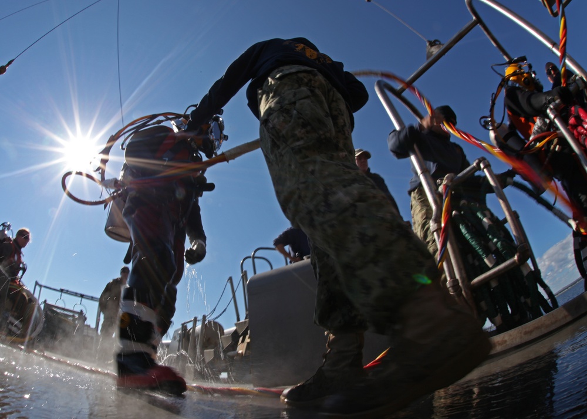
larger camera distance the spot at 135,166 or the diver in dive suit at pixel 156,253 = the spot at 135,166
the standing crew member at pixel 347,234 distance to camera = 1.18 m
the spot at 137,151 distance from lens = 2.88 m
